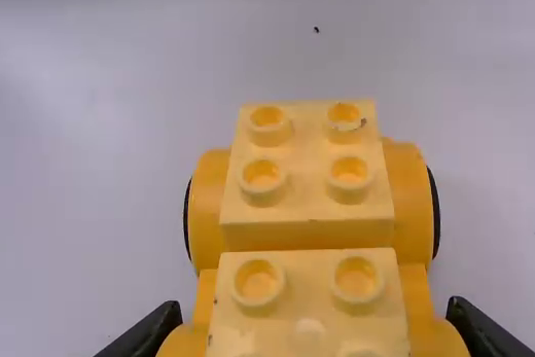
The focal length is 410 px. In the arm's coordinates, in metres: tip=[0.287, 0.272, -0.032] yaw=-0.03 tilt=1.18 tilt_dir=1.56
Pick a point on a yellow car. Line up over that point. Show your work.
Yellow car: pixel (307, 233)
Where the gripper would land: (315, 322)
Error right in the picture ≈ 0.000 m
Error up in the picture ≈ 0.004 m
Picture right, in the arm's axes = (cos(yaw), sin(yaw)) = (cos(-0.03), sin(-0.03)) = (1.000, -0.030)
Picture up, in the arm's axes = (-sin(yaw), cos(yaw)) = (0.030, 1.000)
Move = error right × picture right + error up × picture up = 0.000 × (1.000, -0.030) + 0.004 × (0.030, 1.000) = (0.000, 0.004) m
New position = tip + move = (0.287, 0.272) + (0.000, 0.004) = (0.287, 0.276) m
Distance to move = √(0.000² + 0.004²) = 0.004 m
Lined up before moving (within 0.02 m)? 0.004 < 0.02, so yes
